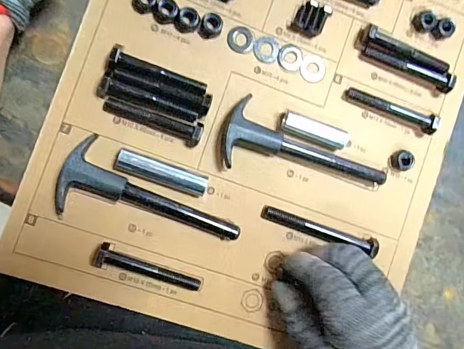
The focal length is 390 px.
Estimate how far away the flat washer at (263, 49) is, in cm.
29.6
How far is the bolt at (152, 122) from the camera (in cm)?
27.7
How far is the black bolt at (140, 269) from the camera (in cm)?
27.8
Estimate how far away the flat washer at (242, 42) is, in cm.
29.3
